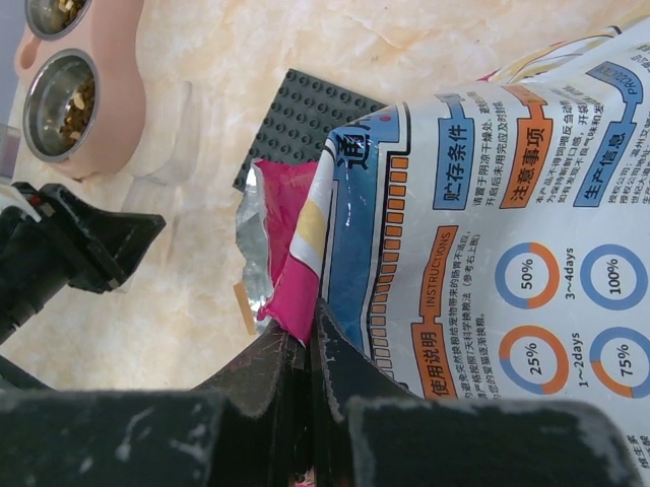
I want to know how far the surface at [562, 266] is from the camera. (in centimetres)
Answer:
19.0 cm
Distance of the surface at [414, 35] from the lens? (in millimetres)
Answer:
380 mm
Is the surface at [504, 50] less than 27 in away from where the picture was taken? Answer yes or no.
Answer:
yes
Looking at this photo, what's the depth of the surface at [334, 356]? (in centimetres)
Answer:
9.4 cm
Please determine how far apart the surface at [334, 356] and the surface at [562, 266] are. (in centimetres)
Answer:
14.0 cm
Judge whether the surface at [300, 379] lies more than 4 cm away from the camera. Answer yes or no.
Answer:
yes
